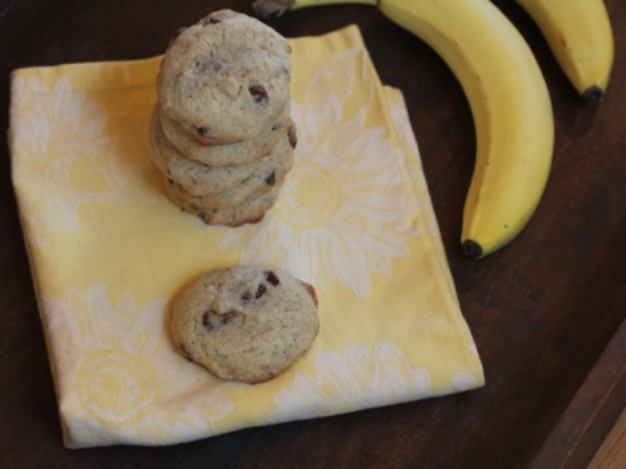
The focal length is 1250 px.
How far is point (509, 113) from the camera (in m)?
0.599
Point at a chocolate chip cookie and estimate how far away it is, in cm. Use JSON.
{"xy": [245, 321], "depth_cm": 54.0}
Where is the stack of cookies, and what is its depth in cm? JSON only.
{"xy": [225, 119], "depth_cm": 51.6}
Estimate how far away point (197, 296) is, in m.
0.549
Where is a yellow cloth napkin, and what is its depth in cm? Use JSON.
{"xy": [165, 245], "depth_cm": 57.2}
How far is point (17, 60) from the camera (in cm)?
63.2
